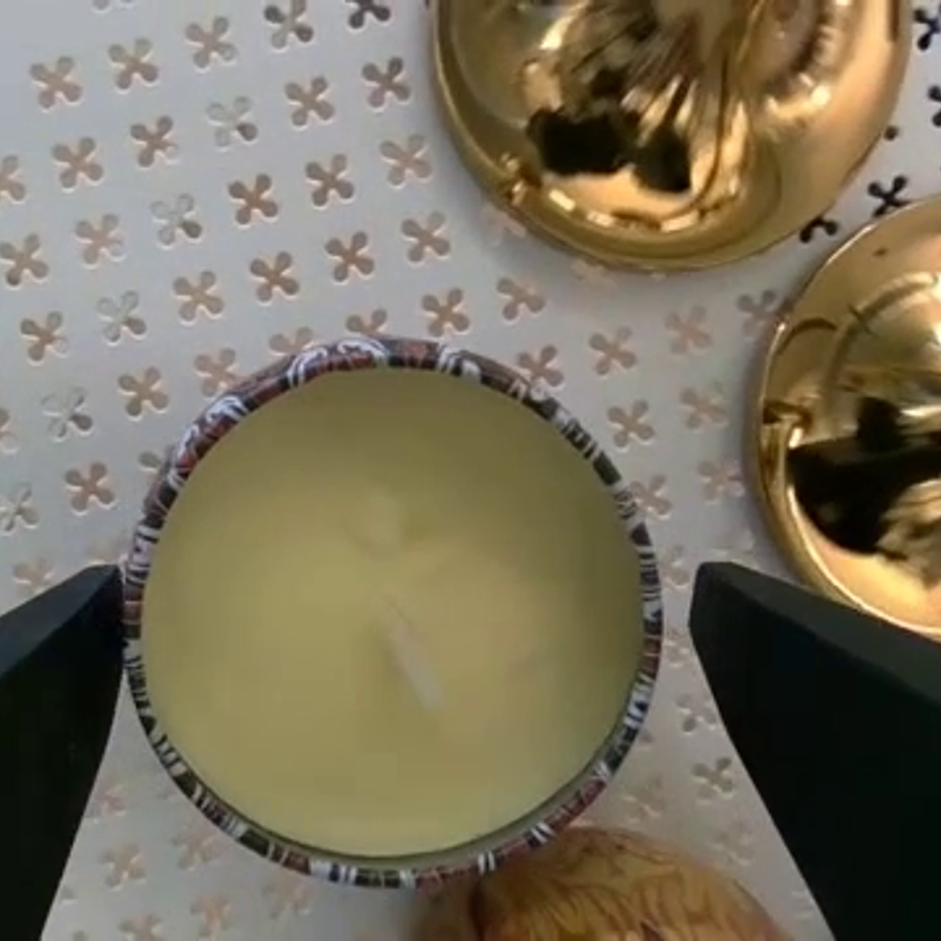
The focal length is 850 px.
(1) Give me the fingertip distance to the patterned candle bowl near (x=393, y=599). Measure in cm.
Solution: 1.1 cm.
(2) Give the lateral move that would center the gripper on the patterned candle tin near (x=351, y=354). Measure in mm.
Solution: Left 10 mm.
